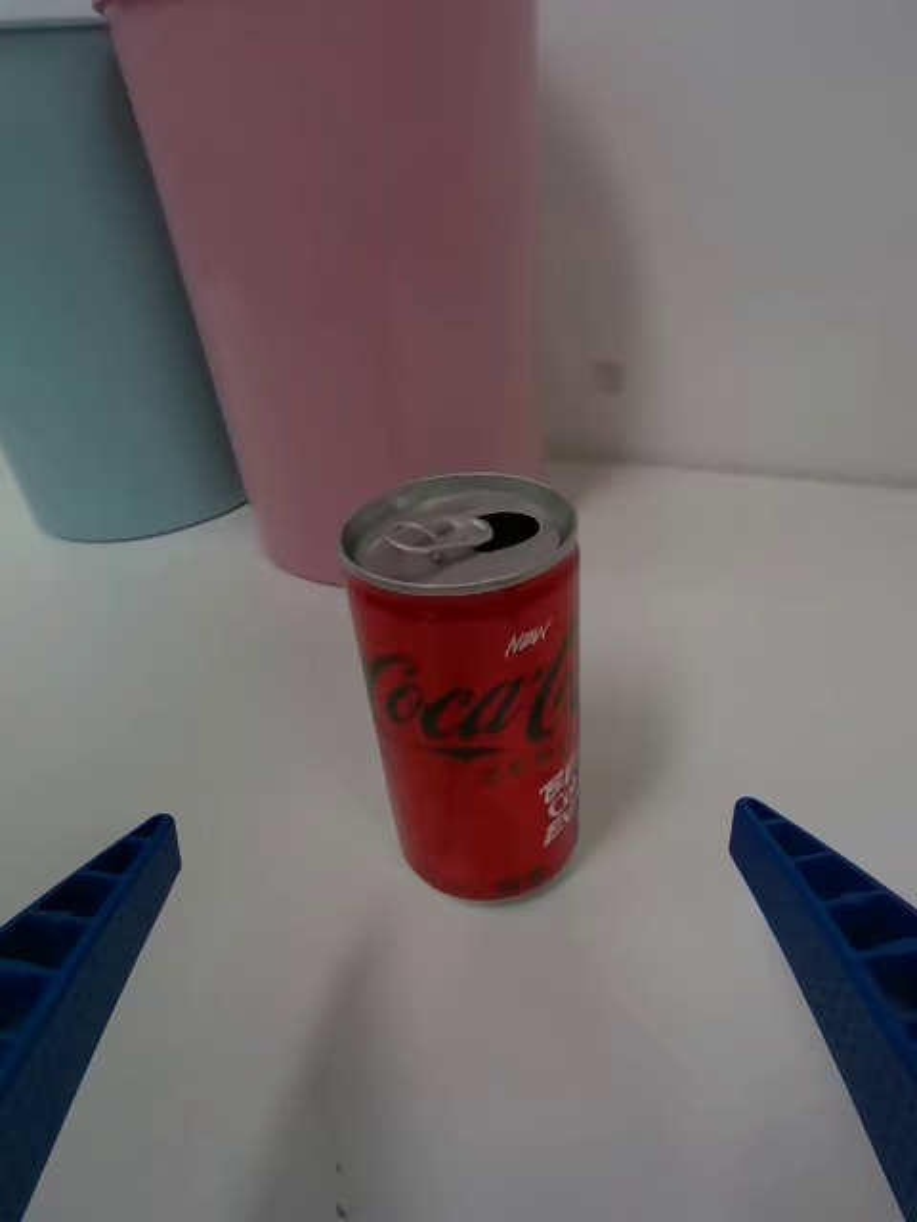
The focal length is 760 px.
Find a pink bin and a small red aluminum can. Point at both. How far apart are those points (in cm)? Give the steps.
Pink bin: at (333, 247), depth ≈ 26.3 cm
Small red aluminum can: at (469, 688), depth ≈ 15.5 cm
Offset in the image plane ≈ 15.2 cm
Depth offset = 26.3 − 15.5 = 10.8 cm
Straight-line distance = √(offset in the image plane² + depth offset²) = √(15.2² + 10.8²) = 18.6 cm
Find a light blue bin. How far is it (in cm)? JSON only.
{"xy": [96, 287], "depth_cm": 33.8}
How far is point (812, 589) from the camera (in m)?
0.31
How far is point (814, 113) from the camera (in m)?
0.31
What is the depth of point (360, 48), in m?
0.23
